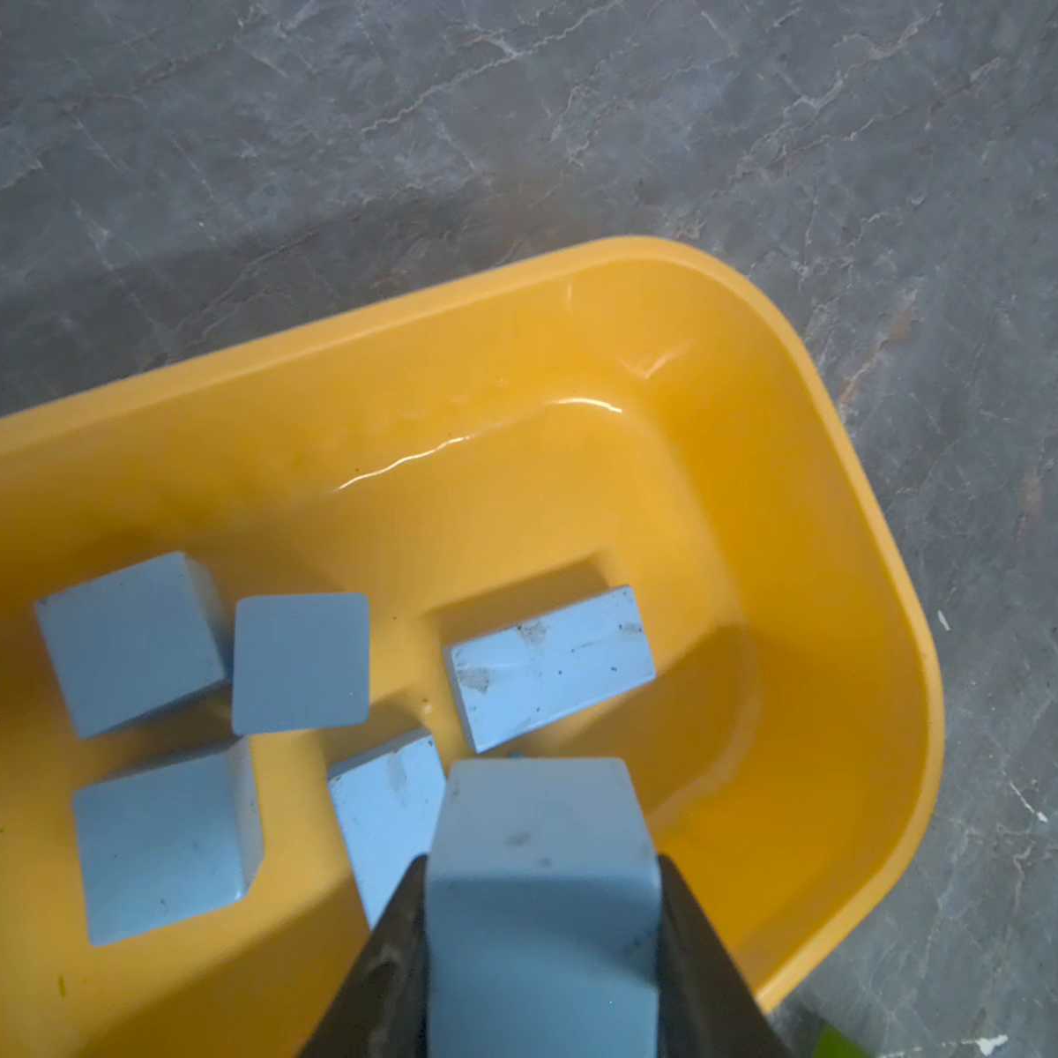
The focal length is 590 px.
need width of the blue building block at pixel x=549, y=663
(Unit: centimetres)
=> I'd say 2.9 cm.
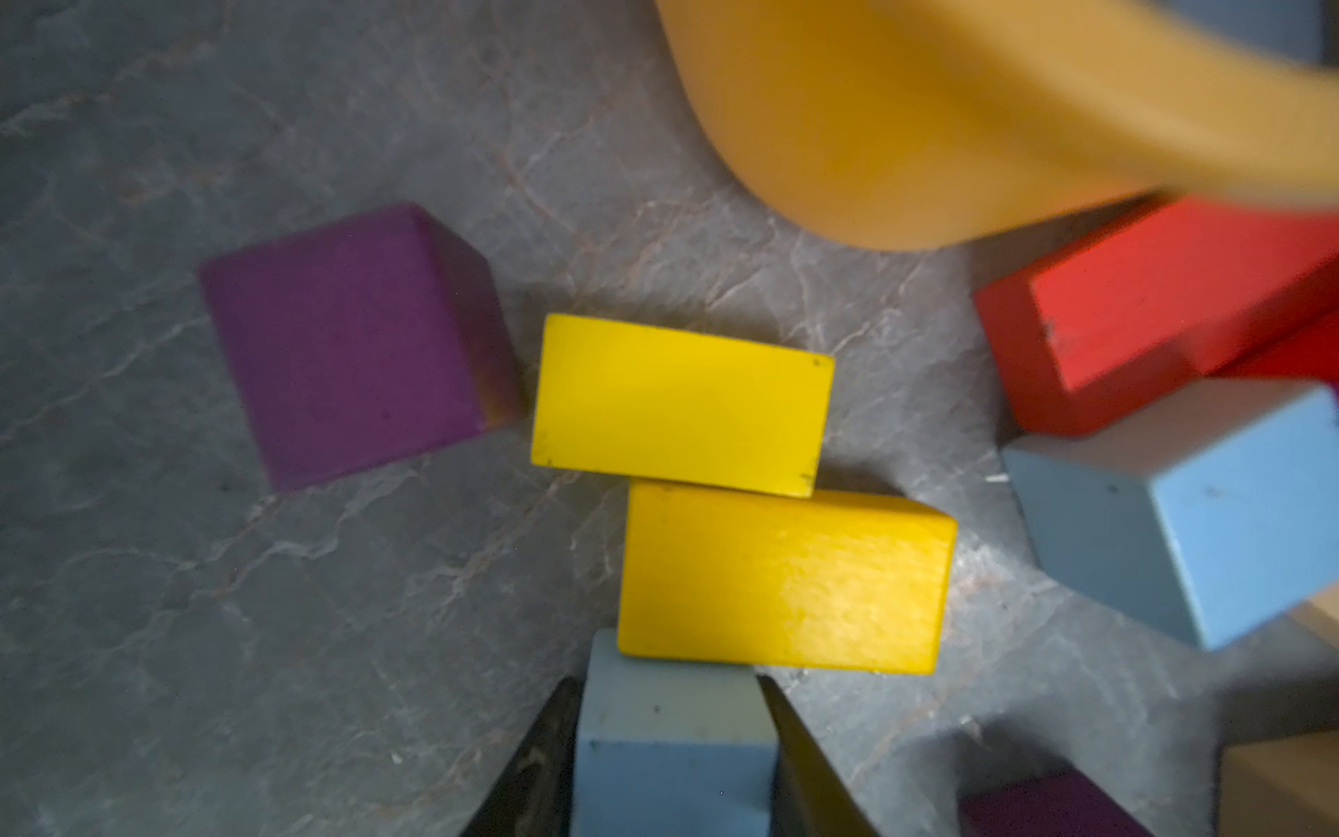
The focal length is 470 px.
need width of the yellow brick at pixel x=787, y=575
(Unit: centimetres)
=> I'd say 2.9 cm.
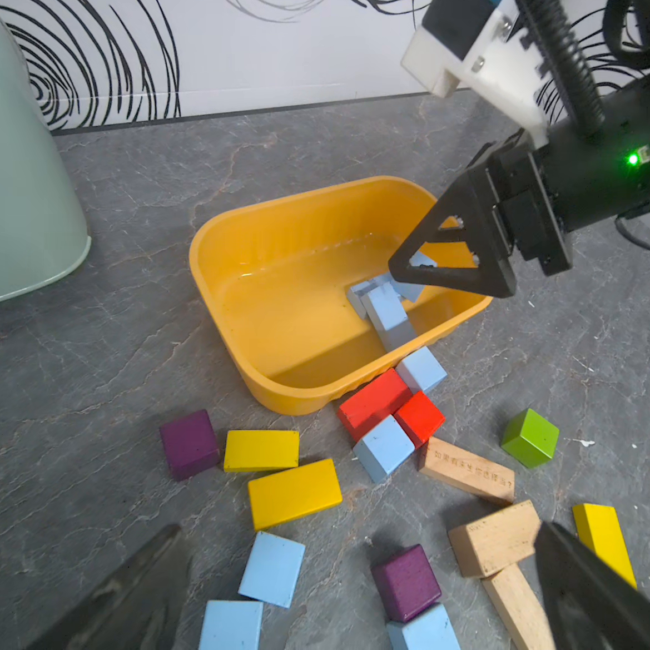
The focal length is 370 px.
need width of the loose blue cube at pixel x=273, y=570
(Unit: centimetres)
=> I'd say 3.0 cm.
